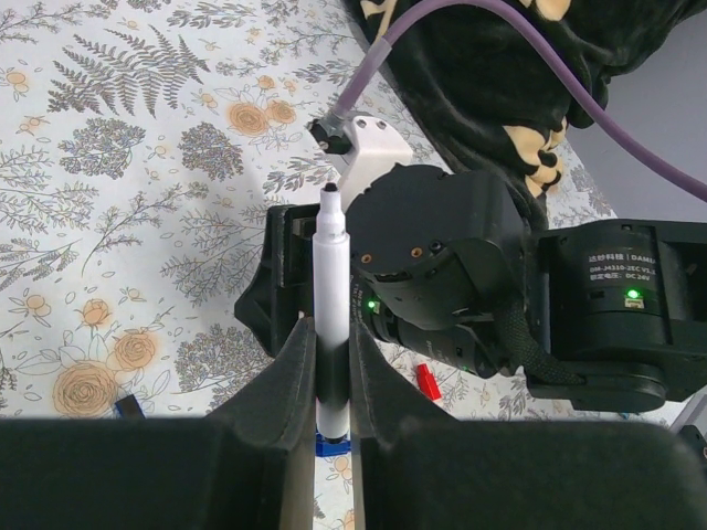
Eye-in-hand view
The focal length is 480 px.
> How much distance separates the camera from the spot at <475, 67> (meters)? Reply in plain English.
The spot at <475, 67> lies at roughly 0.557 meters from the camera.
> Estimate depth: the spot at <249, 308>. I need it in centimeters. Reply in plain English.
In this image, the depth of the spot at <249, 308> is roughly 35.0 centimeters.
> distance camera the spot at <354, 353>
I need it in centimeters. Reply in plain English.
From the lens, the spot at <354, 353> is about 11.1 centimeters away.
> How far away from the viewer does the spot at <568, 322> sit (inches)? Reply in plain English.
The camera is separated from the spot at <568, 322> by 8.0 inches.
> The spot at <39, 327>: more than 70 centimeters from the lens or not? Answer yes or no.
no
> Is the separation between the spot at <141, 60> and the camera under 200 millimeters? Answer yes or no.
no
